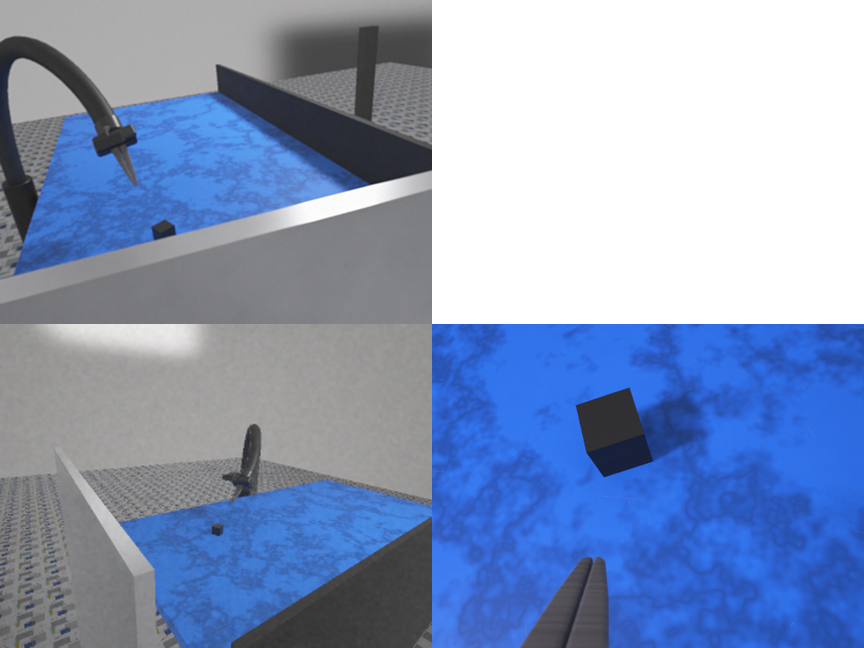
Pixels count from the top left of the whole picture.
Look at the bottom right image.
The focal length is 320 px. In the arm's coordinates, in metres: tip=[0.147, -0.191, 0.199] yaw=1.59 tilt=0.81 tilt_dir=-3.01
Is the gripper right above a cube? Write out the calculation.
Cube: pixel (614, 433)
Spot straight below the gripper: (645, 587)
Gap right in the image ≈ -0.015 m
Gap up in the image ≈ 0.089 m
Image right, in the arm's axes = (cos(yaw), sin(yaw)) = (cos(1.59), sin(1.59)) = (-0.019, 1.000)
Image up, in the arm's axes = (-sin(yaw), cos(yaw)) = (-1.000, -0.019)
Move = gap right · image right + gap up · image up = -0.015 · (-0.019, 1.000) + 0.089 · (-1.000, -0.019) = (-0.089, -0.017) m
Target = tip + move = (0.147, -0.191) + (-0.089, -0.017) = (0.058, -0.208) m
Distance to move = √((-0.089)² + (-0.017)²) = 0.091 m
Lined up (within 0.02 m)? 0.091 ≥ 0.02, so no
